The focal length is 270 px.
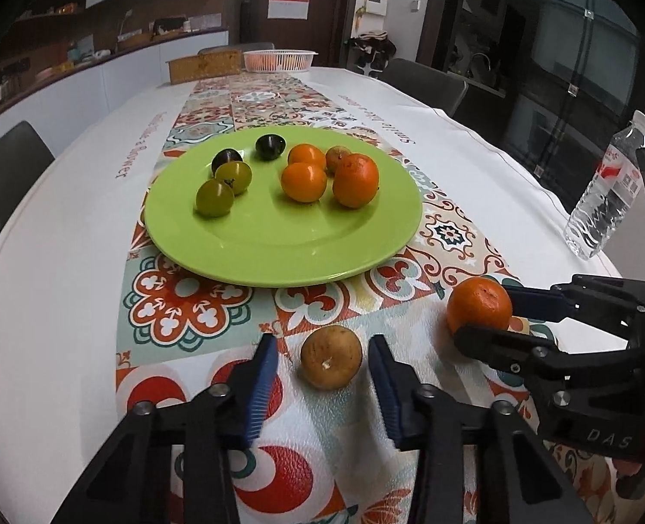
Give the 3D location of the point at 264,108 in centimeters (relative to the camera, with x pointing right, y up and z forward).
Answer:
(-9.8, 26.2, 39.0)

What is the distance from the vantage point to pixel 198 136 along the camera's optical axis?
299 millimetres

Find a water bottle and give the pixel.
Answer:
[606,192]

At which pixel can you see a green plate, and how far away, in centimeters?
(282, 257), 14.9 centimeters

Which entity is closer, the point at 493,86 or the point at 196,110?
the point at 196,110

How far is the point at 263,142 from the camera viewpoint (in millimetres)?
231

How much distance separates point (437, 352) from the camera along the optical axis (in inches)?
5.20

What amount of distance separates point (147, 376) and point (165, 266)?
75mm

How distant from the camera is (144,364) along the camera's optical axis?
0.11 m

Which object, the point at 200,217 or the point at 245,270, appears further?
the point at 200,217

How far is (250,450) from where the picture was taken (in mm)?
92

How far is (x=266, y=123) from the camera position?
0.34 metres

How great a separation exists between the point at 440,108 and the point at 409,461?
72.8 cm

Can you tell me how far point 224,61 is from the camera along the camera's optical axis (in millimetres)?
656

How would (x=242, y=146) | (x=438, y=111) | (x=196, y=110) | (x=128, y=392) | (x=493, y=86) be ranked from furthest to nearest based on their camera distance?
(x=493, y=86) > (x=438, y=111) > (x=196, y=110) > (x=242, y=146) > (x=128, y=392)

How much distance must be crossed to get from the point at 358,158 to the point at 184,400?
0.608 ft

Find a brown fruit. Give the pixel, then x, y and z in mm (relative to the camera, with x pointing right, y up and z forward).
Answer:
(330, 362), at (3, -41, 102)

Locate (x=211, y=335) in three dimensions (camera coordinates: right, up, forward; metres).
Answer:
(-0.059, -0.038, 0.128)

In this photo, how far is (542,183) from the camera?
955 mm

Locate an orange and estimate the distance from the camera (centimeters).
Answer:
(479, 306), 11.8 centimeters

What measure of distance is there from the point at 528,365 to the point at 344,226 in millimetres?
144
